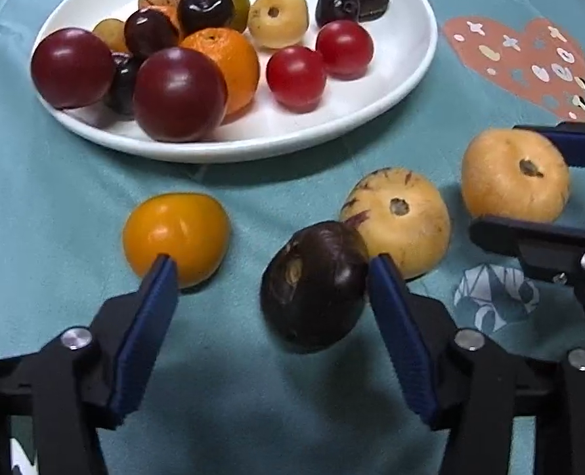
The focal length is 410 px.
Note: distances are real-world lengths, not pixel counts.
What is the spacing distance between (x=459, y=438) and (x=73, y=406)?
0.213 ft

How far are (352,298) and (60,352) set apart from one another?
0.278 feet

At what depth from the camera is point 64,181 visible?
177 millimetres

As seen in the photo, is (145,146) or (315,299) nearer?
(315,299)

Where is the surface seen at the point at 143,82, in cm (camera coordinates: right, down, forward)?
(-5.7, -5.8, 13.8)

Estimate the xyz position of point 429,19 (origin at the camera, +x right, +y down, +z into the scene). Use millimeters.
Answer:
(85, -127, 206)

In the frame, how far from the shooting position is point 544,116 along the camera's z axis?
0.725ft

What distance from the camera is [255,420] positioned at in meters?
0.13

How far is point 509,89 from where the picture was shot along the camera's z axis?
0.754 feet

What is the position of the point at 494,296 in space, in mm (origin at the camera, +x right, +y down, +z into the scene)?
(89, 29, 163)

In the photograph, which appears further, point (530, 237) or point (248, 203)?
point (248, 203)

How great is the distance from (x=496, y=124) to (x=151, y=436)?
235 mm

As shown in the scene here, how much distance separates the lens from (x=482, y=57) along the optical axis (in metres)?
0.24

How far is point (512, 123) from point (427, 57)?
3.02 inches

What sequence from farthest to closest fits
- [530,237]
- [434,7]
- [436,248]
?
[434,7], [436,248], [530,237]

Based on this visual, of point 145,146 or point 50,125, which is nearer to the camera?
point 145,146

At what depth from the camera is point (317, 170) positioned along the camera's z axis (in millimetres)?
188

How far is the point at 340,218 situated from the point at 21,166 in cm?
16.6

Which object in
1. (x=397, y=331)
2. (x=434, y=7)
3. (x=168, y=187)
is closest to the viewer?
(x=397, y=331)

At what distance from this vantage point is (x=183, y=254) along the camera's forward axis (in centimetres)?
13.5

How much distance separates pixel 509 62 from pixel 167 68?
24.1 centimetres

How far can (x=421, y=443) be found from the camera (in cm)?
13.0

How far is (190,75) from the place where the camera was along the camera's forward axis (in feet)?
0.45
